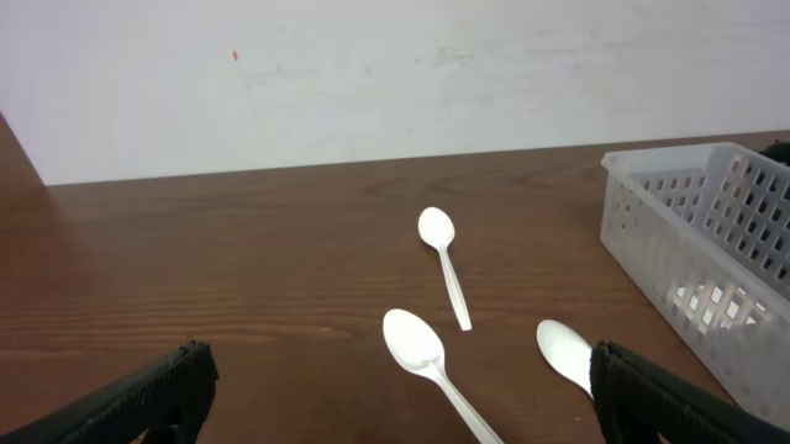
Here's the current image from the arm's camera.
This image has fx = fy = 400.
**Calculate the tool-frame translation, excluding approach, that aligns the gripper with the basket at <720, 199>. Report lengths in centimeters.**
Move 30 cm right and 7 cm down.

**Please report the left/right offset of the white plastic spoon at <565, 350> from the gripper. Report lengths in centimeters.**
My estimate is 12 cm right.

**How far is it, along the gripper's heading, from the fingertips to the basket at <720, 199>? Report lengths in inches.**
Still 11 in.

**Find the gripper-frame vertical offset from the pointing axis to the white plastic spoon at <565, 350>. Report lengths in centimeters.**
You'd move 14 cm down.

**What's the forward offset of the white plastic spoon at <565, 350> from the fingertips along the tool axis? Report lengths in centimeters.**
Roughly 15 cm.

